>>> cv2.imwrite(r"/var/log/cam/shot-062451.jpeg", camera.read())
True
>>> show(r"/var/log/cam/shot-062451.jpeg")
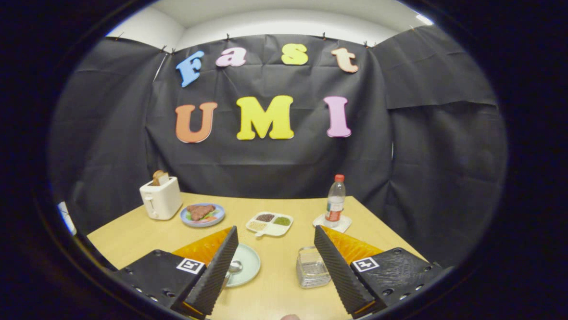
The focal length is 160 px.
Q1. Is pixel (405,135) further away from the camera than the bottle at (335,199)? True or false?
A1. True

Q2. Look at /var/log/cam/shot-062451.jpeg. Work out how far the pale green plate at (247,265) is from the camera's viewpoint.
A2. Approx. 30 cm

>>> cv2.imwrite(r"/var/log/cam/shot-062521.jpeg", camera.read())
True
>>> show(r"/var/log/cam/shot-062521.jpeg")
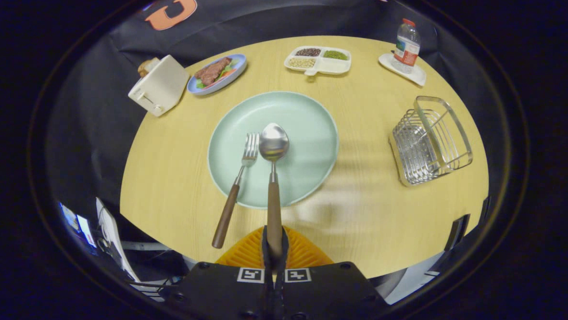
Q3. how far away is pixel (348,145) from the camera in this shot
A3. Approx. 22 cm

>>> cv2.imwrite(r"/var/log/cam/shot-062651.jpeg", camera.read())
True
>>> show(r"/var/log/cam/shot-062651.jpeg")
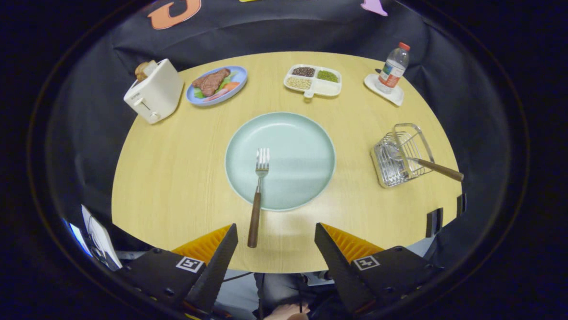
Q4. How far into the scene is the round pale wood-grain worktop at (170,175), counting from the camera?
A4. Approx. 28 cm

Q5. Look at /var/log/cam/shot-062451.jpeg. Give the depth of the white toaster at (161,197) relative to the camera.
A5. Approx. 44 cm

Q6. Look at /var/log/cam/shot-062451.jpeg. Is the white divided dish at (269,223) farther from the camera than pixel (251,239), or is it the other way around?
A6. The white divided dish at (269,223)

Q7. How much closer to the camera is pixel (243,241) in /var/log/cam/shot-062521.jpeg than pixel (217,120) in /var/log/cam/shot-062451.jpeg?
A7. 81 cm

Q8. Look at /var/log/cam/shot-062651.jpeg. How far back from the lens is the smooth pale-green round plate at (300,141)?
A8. Approx. 30 cm

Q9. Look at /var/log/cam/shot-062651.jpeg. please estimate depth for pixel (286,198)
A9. Approx. 25 cm

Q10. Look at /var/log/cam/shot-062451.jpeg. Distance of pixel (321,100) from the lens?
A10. Approx. 94 cm

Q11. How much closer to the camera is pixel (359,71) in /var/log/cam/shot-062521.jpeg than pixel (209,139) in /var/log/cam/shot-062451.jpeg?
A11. 64 cm

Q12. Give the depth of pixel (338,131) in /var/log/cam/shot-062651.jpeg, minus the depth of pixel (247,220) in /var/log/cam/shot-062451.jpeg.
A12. -25 cm

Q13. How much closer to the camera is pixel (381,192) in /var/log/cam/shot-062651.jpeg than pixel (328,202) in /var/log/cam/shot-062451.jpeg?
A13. 26 cm

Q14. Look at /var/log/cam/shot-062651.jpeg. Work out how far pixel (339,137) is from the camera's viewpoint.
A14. Approx. 31 cm

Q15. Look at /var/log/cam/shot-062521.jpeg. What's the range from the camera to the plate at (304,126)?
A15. Approx. 24 cm

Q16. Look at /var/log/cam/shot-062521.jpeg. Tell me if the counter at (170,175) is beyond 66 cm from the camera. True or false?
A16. False

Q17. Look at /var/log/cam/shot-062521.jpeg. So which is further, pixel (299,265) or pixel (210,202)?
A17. Pixel (210,202)

